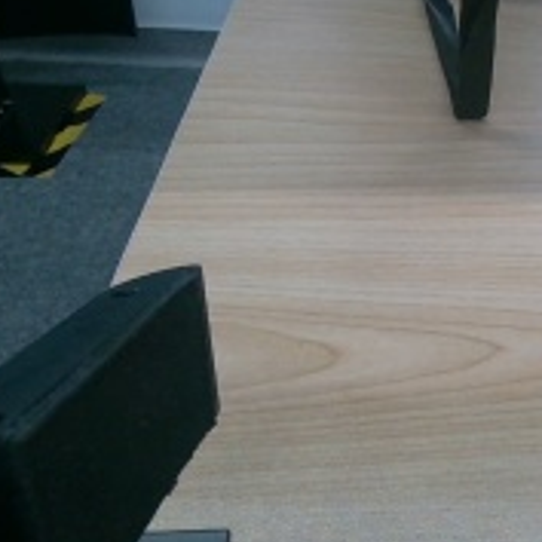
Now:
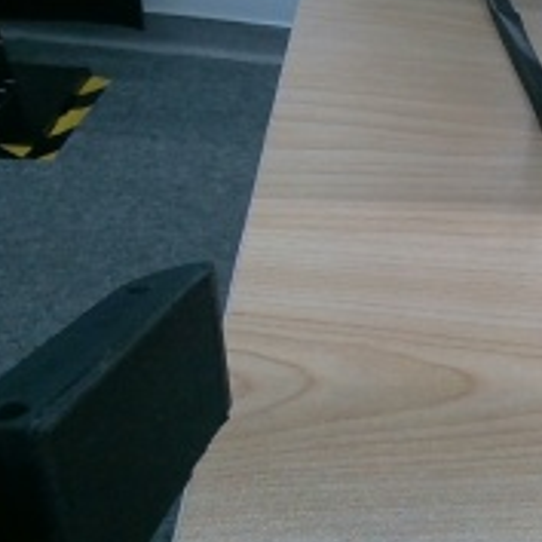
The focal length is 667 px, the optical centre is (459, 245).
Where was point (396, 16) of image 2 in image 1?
[329, 14]
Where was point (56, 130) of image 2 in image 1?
[53, 147]
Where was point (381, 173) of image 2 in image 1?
[284, 163]
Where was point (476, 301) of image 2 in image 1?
[355, 281]
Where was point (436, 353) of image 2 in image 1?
[305, 331]
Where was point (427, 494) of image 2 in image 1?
[270, 462]
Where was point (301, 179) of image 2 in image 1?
[202, 172]
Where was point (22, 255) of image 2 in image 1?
[21, 271]
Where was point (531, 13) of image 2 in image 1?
hidden
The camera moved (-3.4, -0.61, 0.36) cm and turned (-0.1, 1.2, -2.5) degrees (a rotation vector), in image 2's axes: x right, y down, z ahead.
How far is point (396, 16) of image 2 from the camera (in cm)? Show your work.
Same point in image 1: (329, 14)
Lens distortion: small
Corrected for the turn = (329, 14) rotated by (0.1, -1.2, 2.5) degrees = (325, 6)
Parallax in x = 325 - 396 = -71 px
Pixels from centre = 325 - 459 = -134 px
Depth = (focal length * move right - pixels from centre * move ahead) / parallax = (667 * (-3.4) - (-134) * 0.36) / (-71) = (-2267.8 - (-48.24)) / (-71) = -2219.56 / (-71) = 31.3 cm
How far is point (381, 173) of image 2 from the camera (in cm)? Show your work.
Same point in image 1: (284, 163)
Lens distortion: small
Corrected for the turn = (284, 163) rotated by (0.1, -1.2, 2.5) degrees = (273, 153)
Parallax in x = 273 - 381 = -108 px
Pixels from centre = 273 - 459 = -186 px
Depth = (focal length * move right - pixels from centre * move ahead) / parallax = (667 * (-3.4) - (-186) * 0.36) / (-108) = (-2267.8 - (-66.96)) / (-108) = -2200.84 / (-108) = 20.4 cm
